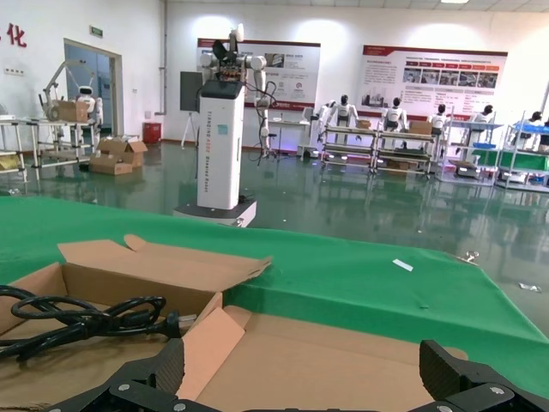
What distance separates the white pillar stand at (220,142) from the camera? [meters]
2.52
Quick sanity check: the white hall wall at (17,35) more than 2.5 meters out from the camera?
Yes.
How far is point (527,52) from me, looking through this camera? [meters]
5.64
Please tell me the depth of point (452,51) as seen from the camera. [meters]
5.86
At what distance from the camera does point (383,146) appear? [meters]
5.93
What's the range from the camera to point (462,178)? [meters]
5.75
Is point (19,119) or point (331,320) the nearer one?
point (331,320)
